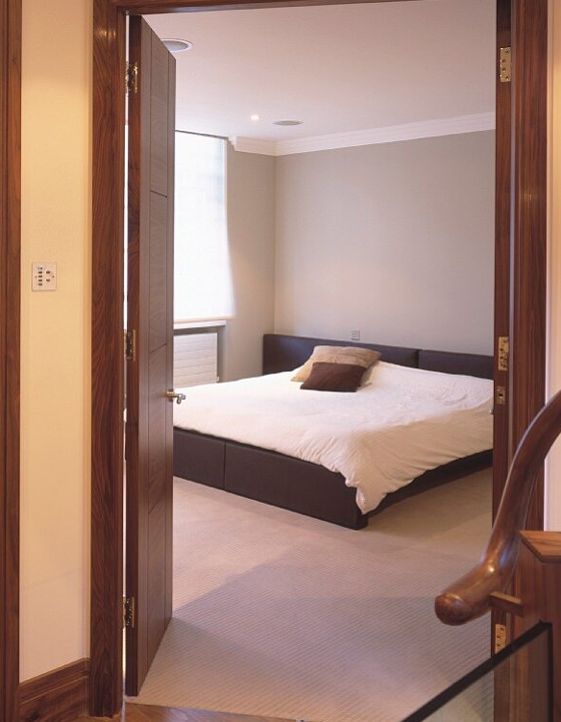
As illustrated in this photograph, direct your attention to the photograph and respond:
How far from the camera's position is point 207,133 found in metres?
7.57

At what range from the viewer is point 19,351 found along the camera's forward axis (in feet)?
8.45

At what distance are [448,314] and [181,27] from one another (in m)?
3.45

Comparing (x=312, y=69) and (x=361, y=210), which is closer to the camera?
(x=312, y=69)

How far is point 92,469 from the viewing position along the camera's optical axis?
278 centimetres

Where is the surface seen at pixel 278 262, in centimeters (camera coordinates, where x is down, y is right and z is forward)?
(-96, -2, 827)

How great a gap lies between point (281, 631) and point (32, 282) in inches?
67.4

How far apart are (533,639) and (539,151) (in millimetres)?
1717

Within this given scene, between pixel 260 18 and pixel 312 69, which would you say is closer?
pixel 260 18

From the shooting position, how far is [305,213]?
26.2 ft

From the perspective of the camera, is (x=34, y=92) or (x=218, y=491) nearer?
(x=34, y=92)

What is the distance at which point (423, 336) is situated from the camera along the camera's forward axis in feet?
23.1

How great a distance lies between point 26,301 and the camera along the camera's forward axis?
2.61 m

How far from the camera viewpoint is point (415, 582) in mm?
3898

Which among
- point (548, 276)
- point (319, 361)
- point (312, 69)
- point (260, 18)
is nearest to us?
point (548, 276)

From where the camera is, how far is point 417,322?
708cm

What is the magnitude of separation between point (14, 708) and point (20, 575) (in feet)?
1.28

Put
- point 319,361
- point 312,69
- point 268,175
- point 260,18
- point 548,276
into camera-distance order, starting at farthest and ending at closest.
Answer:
1. point 268,175
2. point 319,361
3. point 312,69
4. point 260,18
5. point 548,276

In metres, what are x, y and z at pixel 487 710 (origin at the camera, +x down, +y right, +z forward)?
(0.44, 0.26, 1.05)

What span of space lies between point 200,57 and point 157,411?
2.68 meters

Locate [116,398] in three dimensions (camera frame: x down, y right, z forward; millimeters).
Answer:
(121, -528, 2752)

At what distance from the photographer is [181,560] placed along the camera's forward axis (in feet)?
13.8

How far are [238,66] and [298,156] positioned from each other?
116 inches
